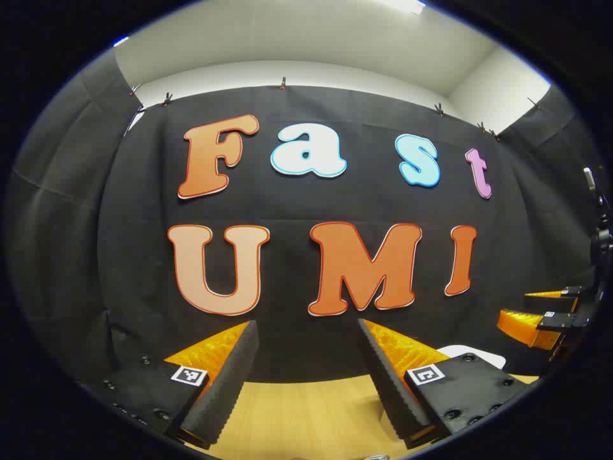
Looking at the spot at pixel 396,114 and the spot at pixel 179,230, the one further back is the spot at pixel 396,114.
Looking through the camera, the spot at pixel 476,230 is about 586 mm away.
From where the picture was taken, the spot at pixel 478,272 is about 563 mm away.
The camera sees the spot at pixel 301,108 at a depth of 590 mm.
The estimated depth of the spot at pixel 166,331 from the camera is 471 mm.
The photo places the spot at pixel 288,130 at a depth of 580 mm.
